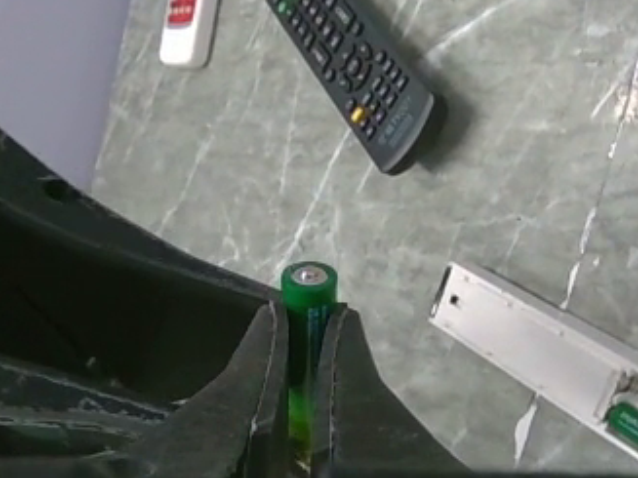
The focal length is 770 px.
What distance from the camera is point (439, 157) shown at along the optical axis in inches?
14.72

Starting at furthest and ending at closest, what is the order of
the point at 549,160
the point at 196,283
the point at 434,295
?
1. the point at 434,295
2. the point at 549,160
3. the point at 196,283

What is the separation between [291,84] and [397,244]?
142 millimetres

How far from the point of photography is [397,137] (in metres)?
0.363

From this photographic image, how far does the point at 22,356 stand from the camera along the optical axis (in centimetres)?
19.7

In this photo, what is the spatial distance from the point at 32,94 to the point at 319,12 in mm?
370

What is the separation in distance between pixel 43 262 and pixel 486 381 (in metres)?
0.215

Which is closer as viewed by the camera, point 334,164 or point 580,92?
point 580,92

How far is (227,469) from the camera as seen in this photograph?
73 mm

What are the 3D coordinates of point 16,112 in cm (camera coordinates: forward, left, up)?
(69.2, 27.1, 11.4)

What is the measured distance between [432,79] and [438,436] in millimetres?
174

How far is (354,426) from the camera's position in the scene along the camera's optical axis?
8.7 cm

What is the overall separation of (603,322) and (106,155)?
19.99 inches

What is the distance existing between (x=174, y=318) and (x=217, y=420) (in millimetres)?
99

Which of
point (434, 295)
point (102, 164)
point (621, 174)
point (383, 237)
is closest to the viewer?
point (621, 174)

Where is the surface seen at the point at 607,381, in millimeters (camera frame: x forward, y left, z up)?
(270, -102, -51)

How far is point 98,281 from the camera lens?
186mm

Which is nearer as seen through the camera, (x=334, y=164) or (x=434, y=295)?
(x=434, y=295)

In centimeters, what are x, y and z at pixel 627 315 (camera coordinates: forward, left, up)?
(29.1, -11.8, -2.9)

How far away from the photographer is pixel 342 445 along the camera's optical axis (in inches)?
3.17

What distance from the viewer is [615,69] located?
0.997 ft

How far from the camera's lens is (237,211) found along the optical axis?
51.3 centimetres

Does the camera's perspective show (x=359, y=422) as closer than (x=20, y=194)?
Yes
